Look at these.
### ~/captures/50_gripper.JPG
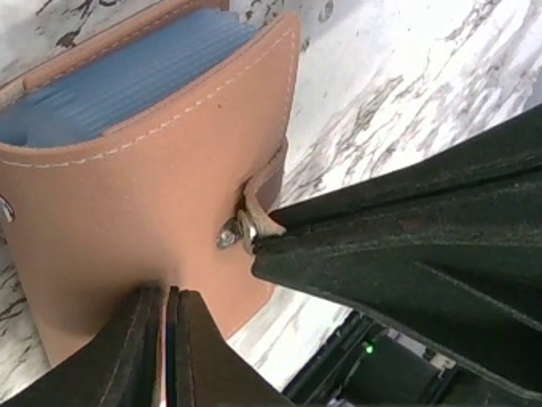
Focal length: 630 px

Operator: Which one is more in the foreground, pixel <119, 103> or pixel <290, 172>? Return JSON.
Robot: {"answer": "pixel <119, 103>"}
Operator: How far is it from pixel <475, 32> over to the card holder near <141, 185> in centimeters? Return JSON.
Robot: {"answer_cm": 28.6}
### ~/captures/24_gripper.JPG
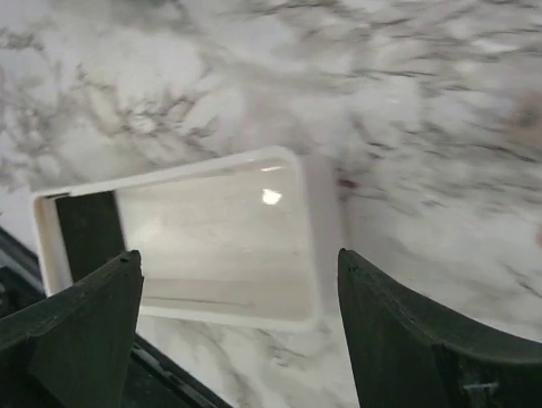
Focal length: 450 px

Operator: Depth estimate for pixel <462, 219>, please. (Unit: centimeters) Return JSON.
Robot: {"answer_cm": 24.2}
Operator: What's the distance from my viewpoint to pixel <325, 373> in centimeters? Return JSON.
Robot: {"answer_cm": 30.4}
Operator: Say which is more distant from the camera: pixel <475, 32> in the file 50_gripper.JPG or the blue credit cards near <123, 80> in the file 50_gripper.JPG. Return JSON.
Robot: {"answer": "pixel <475, 32> in the file 50_gripper.JPG"}
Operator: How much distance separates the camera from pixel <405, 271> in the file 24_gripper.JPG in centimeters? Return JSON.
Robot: {"answer_cm": 26.3}
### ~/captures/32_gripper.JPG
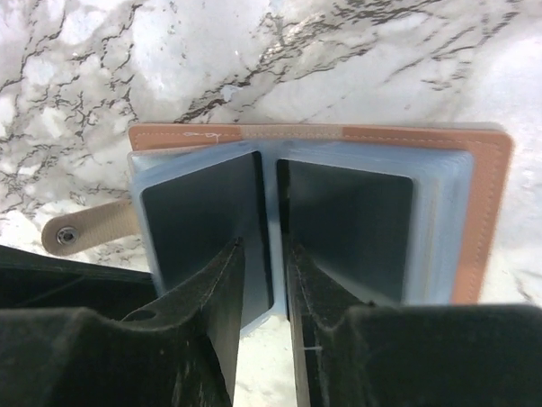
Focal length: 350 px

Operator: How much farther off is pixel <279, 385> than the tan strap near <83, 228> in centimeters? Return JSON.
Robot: {"answer_cm": 4.1}
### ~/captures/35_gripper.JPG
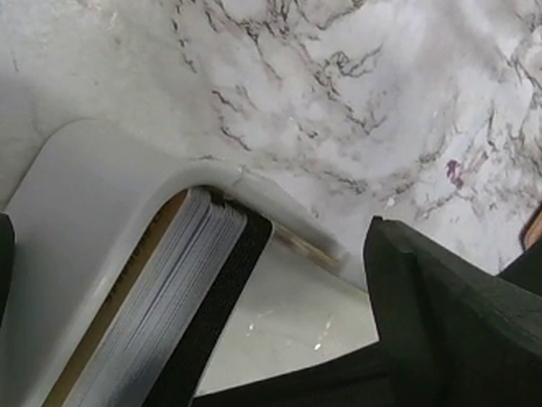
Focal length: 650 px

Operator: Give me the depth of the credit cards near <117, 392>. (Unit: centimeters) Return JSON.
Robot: {"answer_cm": 14.7}
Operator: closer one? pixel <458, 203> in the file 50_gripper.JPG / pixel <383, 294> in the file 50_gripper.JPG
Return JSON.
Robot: {"answer": "pixel <458, 203> in the file 50_gripper.JPG"}
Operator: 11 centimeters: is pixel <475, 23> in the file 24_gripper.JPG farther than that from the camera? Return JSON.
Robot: {"answer": true}
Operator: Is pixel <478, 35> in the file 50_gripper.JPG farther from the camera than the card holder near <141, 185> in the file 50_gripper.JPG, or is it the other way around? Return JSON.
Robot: {"answer": "pixel <478, 35> in the file 50_gripper.JPG"}
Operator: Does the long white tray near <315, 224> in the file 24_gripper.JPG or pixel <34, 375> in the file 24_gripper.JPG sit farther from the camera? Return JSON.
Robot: {"answer": "long white tray near <315, 224> in the file 24_gripper.JPG"}
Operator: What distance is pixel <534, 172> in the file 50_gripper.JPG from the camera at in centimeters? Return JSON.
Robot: {"answer_cm": 13.4}
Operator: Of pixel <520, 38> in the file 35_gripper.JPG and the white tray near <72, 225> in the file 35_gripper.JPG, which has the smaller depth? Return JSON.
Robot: {"answer": "white tray near <72, 225> in the file 35_gripper.JPG"}
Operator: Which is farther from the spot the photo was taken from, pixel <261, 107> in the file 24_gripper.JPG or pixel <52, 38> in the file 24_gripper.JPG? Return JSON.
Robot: {"answer": "pixel <52, 38> in the file 24_gripper.JPG"}
